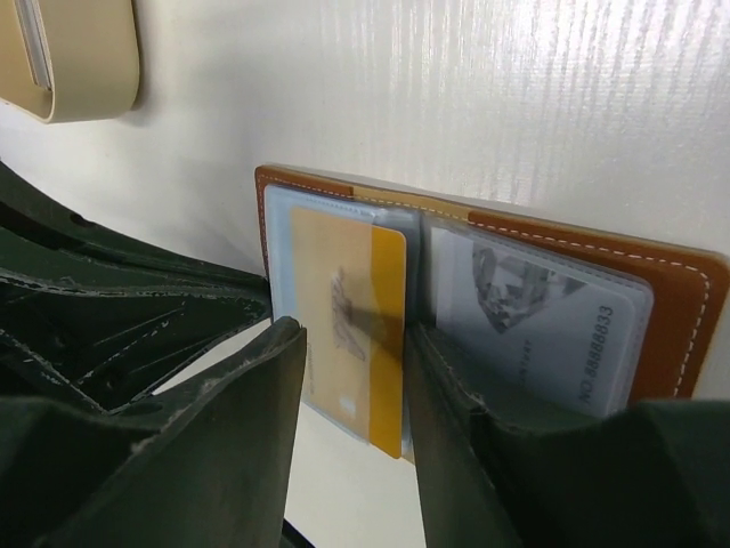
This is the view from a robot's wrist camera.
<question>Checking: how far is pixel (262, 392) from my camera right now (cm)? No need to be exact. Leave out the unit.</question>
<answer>9</answer>
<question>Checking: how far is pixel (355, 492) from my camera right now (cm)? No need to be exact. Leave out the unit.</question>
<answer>22</answer>
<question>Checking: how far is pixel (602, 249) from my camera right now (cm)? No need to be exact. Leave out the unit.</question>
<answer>10</answer>
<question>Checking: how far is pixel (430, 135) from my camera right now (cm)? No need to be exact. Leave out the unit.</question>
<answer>13</answer>
